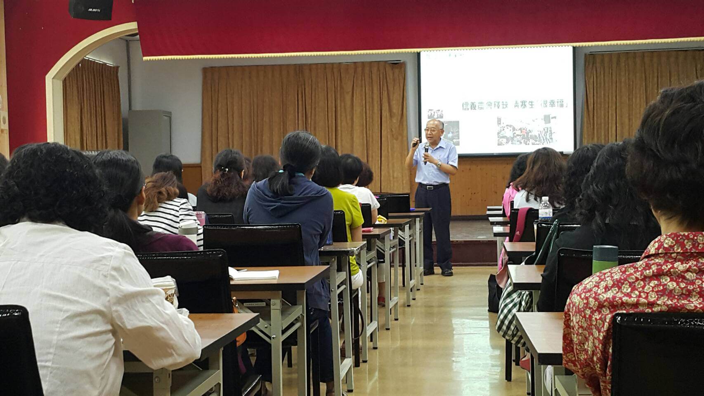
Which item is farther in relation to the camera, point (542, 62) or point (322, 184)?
point (542, 62)

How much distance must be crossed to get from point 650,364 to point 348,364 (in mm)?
2512

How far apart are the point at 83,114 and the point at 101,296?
946cm

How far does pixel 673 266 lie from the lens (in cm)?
115

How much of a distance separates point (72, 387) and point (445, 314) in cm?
421

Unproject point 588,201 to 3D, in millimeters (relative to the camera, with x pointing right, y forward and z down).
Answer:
(740, 2275, 10)

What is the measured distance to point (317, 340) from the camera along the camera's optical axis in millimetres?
3227

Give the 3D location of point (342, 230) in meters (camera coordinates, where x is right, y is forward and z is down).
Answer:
(-0.05, 3.92, 0.17)

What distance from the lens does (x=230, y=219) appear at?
3916mm

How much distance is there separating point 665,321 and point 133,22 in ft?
22.3

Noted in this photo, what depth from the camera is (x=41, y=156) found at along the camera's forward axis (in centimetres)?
141

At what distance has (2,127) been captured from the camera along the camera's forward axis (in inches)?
279

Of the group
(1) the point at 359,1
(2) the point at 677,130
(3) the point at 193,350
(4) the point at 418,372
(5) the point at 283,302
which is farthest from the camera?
(1) the point at 359,1

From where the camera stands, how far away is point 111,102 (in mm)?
10883

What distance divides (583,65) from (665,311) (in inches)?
396

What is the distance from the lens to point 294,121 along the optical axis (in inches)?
444

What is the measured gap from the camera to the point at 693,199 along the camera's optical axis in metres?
1.17

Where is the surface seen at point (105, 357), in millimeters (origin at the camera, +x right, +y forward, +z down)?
(-472, 1396, 306)

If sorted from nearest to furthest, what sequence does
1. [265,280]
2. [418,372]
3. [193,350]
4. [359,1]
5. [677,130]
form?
[677,130] < [193,350] < [265,280] < [418,372] < [359,1]

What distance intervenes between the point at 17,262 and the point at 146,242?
2.71ft

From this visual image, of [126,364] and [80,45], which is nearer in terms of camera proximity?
[126,364]

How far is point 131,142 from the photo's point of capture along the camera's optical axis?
1104cm

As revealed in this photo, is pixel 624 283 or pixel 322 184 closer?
pixel 624 283
